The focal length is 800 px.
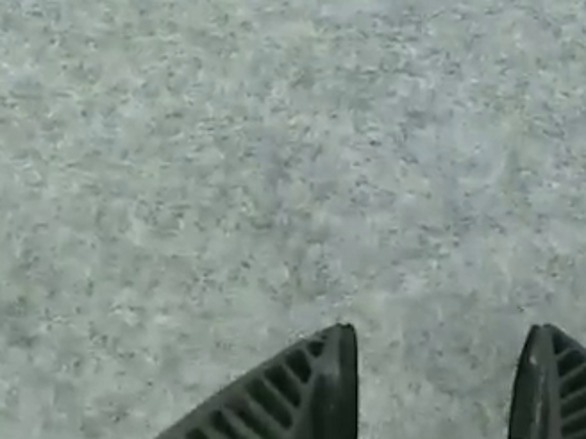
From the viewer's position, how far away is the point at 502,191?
0.849ft

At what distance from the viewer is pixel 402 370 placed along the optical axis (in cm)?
23.0

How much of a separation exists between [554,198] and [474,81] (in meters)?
0.05

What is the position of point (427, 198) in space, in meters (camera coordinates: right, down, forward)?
(0.044, -0.007, 0.258)

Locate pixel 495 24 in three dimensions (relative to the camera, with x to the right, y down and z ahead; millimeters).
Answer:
(76, -74, 296)

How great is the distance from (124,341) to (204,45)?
0.375 ft

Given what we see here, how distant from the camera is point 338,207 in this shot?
0.26 m

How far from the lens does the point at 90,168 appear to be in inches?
10.27

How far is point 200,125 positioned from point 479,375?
0.12m

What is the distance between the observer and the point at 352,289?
9.57 inches

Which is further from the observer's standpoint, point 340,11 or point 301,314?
point 340,11

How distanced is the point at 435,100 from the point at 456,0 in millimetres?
51

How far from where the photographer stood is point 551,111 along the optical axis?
0.28 meters

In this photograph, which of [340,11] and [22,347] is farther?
[340,11]

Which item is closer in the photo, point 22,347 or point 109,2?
point 22,347

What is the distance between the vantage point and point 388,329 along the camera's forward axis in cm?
23.6

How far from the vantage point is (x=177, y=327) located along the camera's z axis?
23.6 cm

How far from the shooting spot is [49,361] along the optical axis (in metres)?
0.23

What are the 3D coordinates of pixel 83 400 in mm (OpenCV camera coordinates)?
(-54, 47, 224)

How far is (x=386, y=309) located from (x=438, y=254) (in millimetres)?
25

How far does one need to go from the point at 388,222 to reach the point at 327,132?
4.0 centimetres
